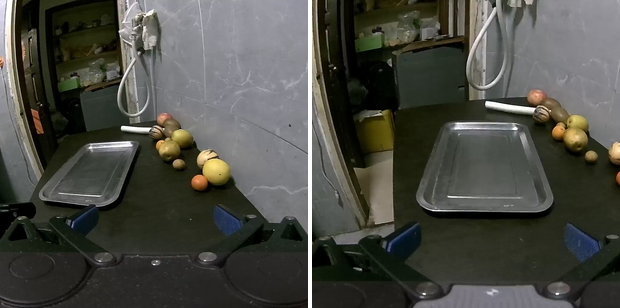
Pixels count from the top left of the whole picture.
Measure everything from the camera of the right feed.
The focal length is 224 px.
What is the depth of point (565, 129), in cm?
50.7
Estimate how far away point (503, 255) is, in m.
0.27
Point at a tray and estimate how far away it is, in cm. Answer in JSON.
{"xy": [485, 205], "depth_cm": 34.0}
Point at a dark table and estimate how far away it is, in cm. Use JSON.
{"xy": [490, 243], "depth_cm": 28.2}
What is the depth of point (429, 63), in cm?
116.4
